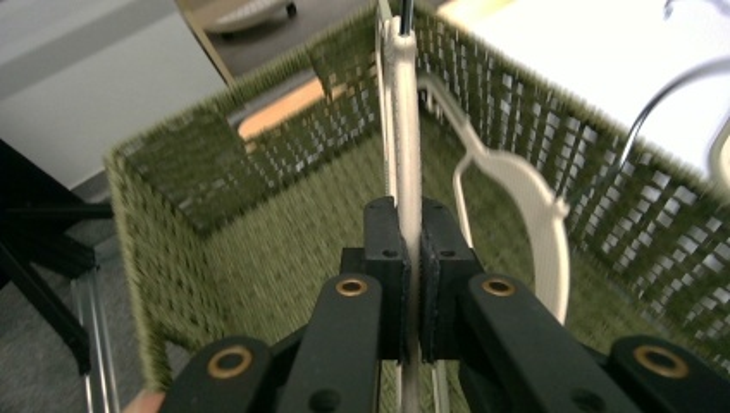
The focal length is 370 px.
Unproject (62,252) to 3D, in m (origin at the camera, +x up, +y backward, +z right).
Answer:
(-0.138, -1.092, -0.889)

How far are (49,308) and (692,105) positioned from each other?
126.5 cm

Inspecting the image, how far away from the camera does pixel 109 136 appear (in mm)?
1257

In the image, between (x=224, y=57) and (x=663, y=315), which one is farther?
(x=224, y=57)

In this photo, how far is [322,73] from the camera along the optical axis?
1.012ft

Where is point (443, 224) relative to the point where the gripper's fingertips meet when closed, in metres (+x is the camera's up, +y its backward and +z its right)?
(0.002, 0.020, 0.009)

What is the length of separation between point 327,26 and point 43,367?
158.5 centimetres

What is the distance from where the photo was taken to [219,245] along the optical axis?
34.5 centimetres

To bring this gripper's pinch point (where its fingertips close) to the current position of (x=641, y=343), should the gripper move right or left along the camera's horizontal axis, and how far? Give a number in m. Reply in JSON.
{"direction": "right", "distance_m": 0.033}

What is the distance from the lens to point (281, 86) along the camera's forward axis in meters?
0.296

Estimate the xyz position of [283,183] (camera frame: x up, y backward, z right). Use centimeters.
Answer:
(2.2, -36.4, -7.8)

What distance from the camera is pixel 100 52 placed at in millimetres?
1112

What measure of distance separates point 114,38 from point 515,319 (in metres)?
1.404

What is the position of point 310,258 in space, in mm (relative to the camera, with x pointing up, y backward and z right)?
(-45, -317, -45)

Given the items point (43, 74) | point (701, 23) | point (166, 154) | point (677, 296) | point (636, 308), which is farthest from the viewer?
point (43, 74)

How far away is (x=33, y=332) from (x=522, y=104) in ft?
4.721

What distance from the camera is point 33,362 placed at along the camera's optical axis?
1.031 metres

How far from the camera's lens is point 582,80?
363 mm

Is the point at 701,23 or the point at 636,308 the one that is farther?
the point at 701,23

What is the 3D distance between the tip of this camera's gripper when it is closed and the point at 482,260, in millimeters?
190

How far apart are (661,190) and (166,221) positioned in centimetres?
31.8

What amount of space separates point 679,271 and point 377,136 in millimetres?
256

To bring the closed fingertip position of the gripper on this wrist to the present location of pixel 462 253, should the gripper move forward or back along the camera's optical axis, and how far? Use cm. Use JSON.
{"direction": "back", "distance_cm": 3.2}

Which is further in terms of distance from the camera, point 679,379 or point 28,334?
point 28,334

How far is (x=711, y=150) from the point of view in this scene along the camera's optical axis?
0.959 ft

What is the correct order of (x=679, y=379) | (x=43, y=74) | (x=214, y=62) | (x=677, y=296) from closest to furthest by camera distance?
(x=679, y=379) → (x=677, y=296) → (x=43, y=74) → (x=214, y=62)

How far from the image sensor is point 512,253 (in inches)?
10.99
